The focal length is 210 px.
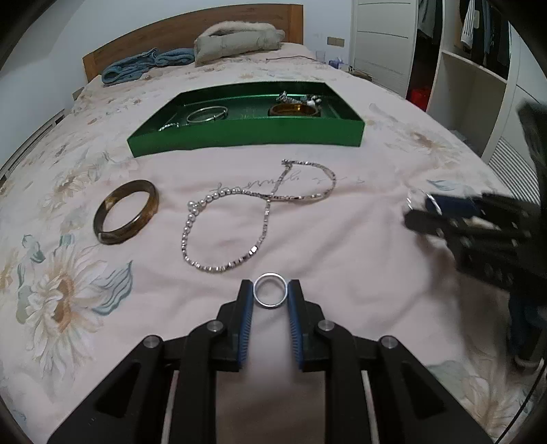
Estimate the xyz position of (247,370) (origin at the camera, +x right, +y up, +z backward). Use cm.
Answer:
(-1.4, -7.9, -9.1)

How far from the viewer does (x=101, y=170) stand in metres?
0.216

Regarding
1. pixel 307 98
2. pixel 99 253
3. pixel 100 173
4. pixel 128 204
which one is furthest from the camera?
pixel 307 98

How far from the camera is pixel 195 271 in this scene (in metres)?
0.128

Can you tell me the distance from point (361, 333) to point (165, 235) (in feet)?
0.497

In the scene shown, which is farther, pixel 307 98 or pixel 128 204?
pixel 307 98

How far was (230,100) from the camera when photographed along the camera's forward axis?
358 mm

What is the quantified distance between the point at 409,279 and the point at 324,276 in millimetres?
63

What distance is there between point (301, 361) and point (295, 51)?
1450mm

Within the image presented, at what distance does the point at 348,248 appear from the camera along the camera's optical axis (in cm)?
13.9

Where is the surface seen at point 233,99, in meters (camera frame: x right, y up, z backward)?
(-0.079, 0.244, -0.363)

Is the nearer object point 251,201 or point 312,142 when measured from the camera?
point 251,201

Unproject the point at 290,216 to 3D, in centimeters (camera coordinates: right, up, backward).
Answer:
(1.3, 0.4, -15.7)

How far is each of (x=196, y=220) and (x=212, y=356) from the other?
11.2 centimetres

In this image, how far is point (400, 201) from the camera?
0.167m

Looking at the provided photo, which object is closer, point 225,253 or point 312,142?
point 225,253

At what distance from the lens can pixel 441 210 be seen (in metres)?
0.150

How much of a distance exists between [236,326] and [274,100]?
0.383m

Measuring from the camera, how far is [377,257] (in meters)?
0.134

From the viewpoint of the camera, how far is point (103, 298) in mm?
109

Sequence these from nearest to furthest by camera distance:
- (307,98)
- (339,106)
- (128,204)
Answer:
(128,204)
(339,106)
(307,98)

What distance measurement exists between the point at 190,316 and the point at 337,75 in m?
0.824

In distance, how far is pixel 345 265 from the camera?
131 mm
